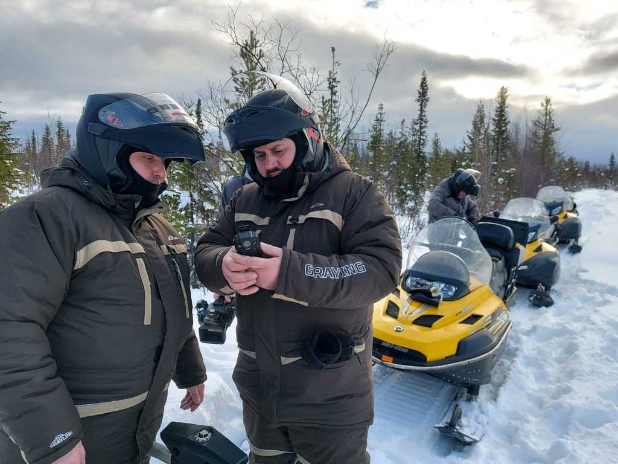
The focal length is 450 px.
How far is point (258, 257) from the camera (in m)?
1.202
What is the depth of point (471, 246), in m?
2.999
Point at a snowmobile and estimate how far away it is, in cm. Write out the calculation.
Position in the image: (452, 309)
Endpoints: (435, 428), (470, 225)
Apparent span = √((470 − 435)² + (428 − 225)²) = 206 px
True span ≈ 117.8 cm
Depth = focal length × true span / apparent span = 450 × 117.8 / 206 = 257.3 cm
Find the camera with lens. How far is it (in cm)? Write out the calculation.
Position in the image: (214, 319)
Endpoints: (208, 342), (221, 296)
Apparent span = √((221 − 208)² + (342 − 296)²) = 48 px
True span ≈ 17.1 cm
Depth = focal length × true span / apparent span = 450 × 17.1 / 48 = 160.3 cm
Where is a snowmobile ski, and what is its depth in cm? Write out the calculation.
Position in the image: (456, 423)
Endpoints: (451, 403), (468, 444)
Apparent span = √((468 − 451)² + (444 − 403)²) = 44 px
True span ≈ 21.9 cm
Depth = focal length × true span / apparent span = 450 × 21.9 / 44 = 224.0 cm
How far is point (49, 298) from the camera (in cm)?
110.0
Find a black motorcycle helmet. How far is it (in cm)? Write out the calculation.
Position in the image: (133, 133)
Endpoints: (76, 141), (196, 125)
Apparent span = √((196 − 76)² + (141 − 125)²) = 121 px
True span ≈ 34.7 cm
Depth = focal length × true span / apparent span = 450 × 34.7 / 121 = 129.0 cm
